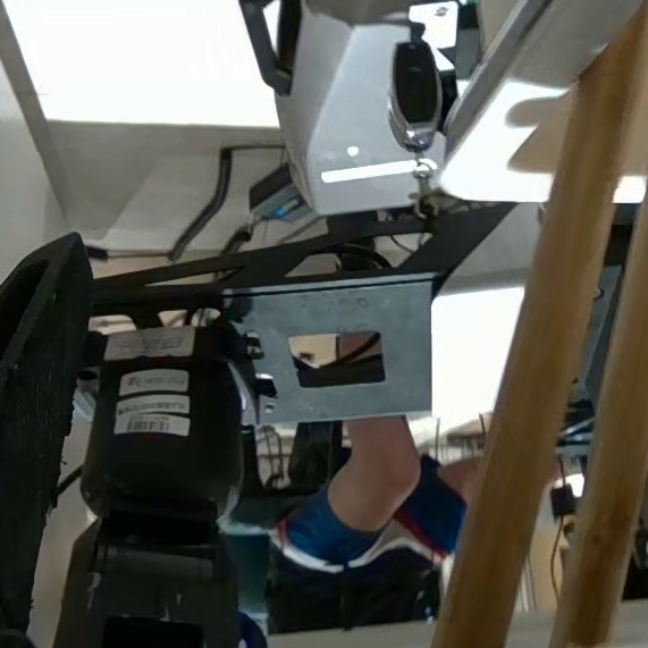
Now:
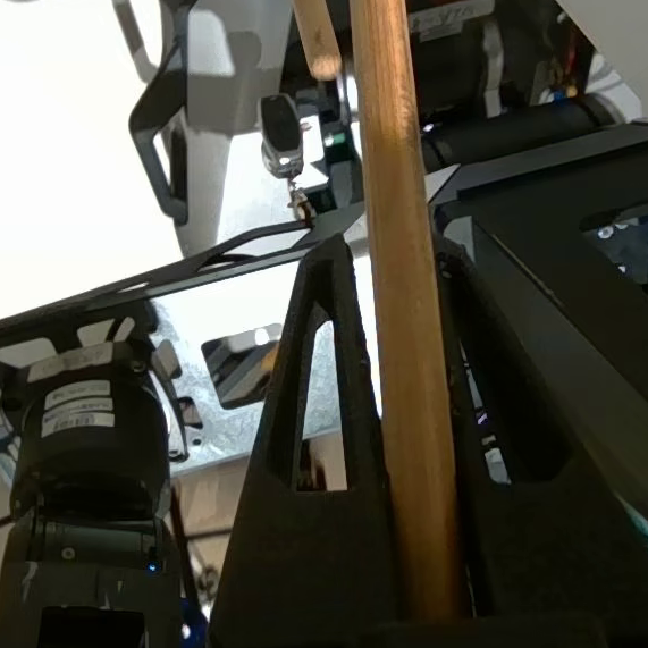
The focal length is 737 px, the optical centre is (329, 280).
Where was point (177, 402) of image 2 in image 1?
[255, 384]
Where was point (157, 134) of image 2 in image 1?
[265, 4]
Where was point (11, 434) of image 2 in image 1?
[87, 386]
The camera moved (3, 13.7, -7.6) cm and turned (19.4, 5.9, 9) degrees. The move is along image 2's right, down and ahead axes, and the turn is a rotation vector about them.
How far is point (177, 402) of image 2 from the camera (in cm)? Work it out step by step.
In image 1: (255, 384)
Lens distortion: small
Corrected for the turn = (255, 384) rotated by (-19.4, -5.9, -9) degrees = (204, 685)
Parallax in y = 685 - 402 = 283 px
Pixels from centre = 685 - 280 = 405 px
Depth = (focal length · move down - pixels from centre · move ahead) / parallax = (737 · 13.7 - 405 · (-7.6)) / 283 = (10096.9 - (-3078)) / 283 = 13174.9 / 283 = 46.6 cm
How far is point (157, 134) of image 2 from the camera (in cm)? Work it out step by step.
In image 1: (265, 4)
Lens distortion: small
Corrected for the turn = (265, 4) rotated by (-19.4, -5.9, -9) degrees = (172, 281)
Parallax in y = 281 - 134 = 147 px
Pixels from centre = 281 - 280 = 1 px
Depth = (focal length · move down - pixels from centre · move ahead) / parallax = (737 · 13.7 - 1 · (-7.6)) / 147 = (10096.9 - (-7.6)) / 147 = 10104.5 / 147 = 68.7 cm
